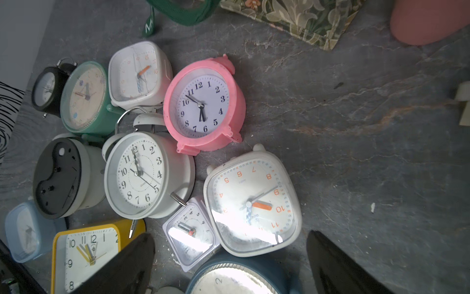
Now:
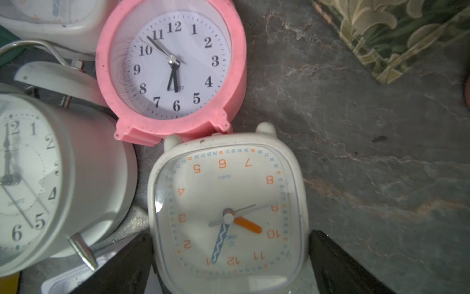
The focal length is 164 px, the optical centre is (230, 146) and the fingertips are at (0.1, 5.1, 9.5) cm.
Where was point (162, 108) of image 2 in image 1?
[197, 132]
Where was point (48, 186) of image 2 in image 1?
[156, 171]
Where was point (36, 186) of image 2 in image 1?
[150, 173]
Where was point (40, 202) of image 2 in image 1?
[154, 179]
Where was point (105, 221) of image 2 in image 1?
[184, 188]
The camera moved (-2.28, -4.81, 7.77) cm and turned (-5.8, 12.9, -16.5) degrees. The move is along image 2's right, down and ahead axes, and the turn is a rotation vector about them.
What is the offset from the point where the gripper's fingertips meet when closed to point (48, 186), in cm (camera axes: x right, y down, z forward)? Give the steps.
In image 1: (156, 171)
Lens distortion: small
Without the rotation = (156, 171) rotated by (5.8, -12.9, 16.5) degrees = (104, 126)
Parallax in y = 126 − 186 = -60 px
Pixels from centre = 126 − 146 = -20 px
Depth = (focal length × move down − pixels from centre × move ahead) ÷ parallax = (164 × (-4.81) − (-20) × 7.77) ÷ (-60) = (-788.84 − (-155.4)) ÷ (-60) = -633.44 ÷ (-60) = 10.6 cm
Right of the camera ≈ -11.8 cm
Down from the camera ≈ 2.4 cm
From the fingertips = (right, down, depth) − fingertips = (-11.8, 2.4, 10.6) − (0.1, 5.1, 9.5) = (-11.9, -2.7, 1.1) cm
Between the fingers? no
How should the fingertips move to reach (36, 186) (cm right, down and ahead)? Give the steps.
In image 1: (150, 173)
Lens distortion: small
Without the rotation = (150, 173) rotated by (5.8, -12.9, 16.5) degrees = (96, 126)
Parallax in x = 96 − 36 = 60 px
Pixels from centre = 96 − 230 = -134 px
Depth = (focal length × move right − pixels from centre × move ahead) ÷ parallax = (164 × (-2.28) − (-134) × 7.77) ÷ 60 = (-373.92 − (-1041.18)) ÷ 60 = 667.26 ÷ 60 = 11.1 cm
Right of the camera ≈ -13.1 cm
Down from the camera ≈ 2.5 cm
From the fingertips = (right, down, depth) − fingertips = (-13.1, 2.5, 11.1) − (0.1, 5.1, 9.5) = (-13.2, -2.6, 1.6) cm
Between the fingers? no
